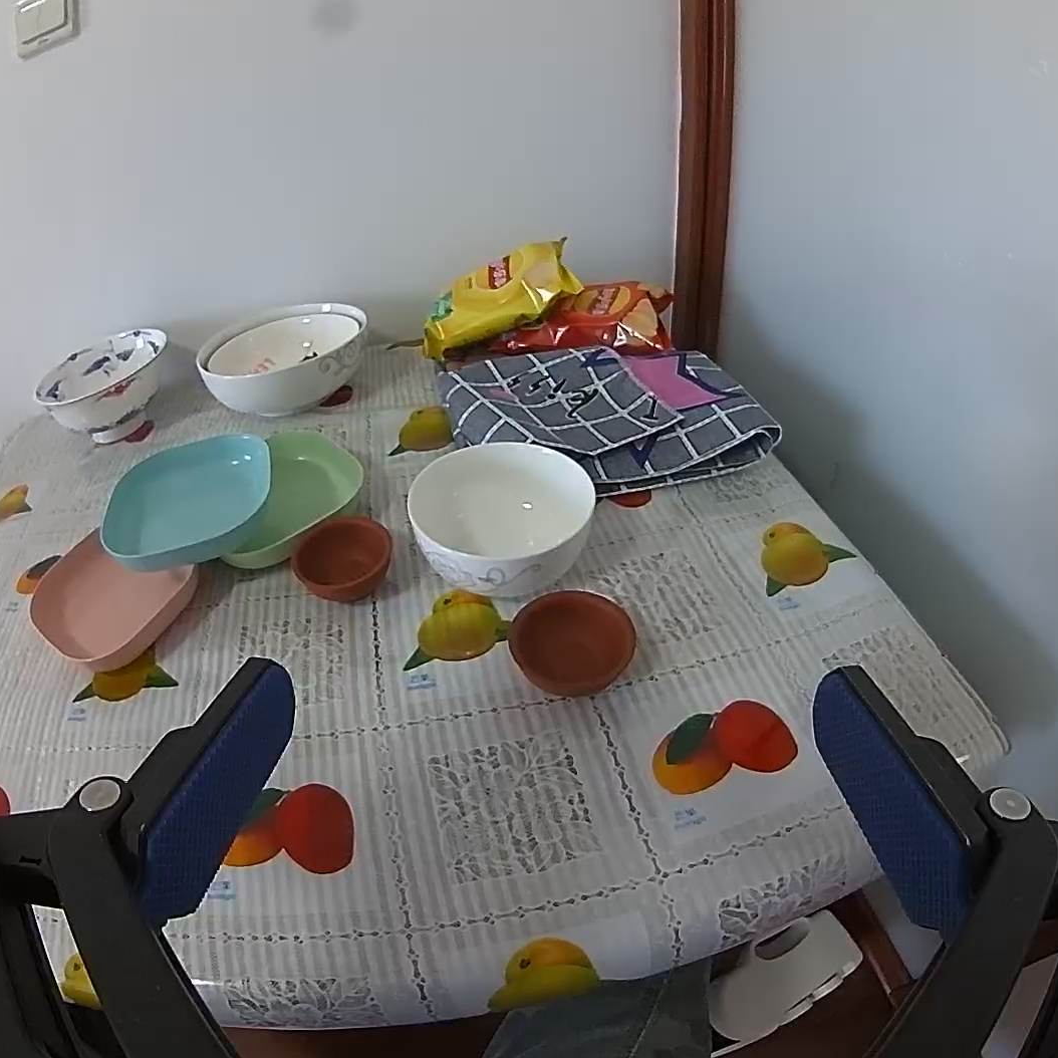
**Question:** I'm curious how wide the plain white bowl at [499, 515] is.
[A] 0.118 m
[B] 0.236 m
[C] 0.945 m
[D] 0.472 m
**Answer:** [A]

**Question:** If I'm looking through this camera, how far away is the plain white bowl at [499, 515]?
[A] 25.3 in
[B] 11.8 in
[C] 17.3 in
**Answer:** [C]

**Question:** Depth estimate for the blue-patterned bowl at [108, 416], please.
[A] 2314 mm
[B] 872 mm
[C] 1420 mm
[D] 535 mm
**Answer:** [D]

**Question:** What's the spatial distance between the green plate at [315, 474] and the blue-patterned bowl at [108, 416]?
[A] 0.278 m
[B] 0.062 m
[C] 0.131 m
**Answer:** [A]

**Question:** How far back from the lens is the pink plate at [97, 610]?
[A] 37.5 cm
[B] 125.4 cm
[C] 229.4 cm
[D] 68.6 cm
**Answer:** [A]

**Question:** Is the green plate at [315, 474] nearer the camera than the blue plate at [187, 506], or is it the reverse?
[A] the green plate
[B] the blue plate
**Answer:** [B]

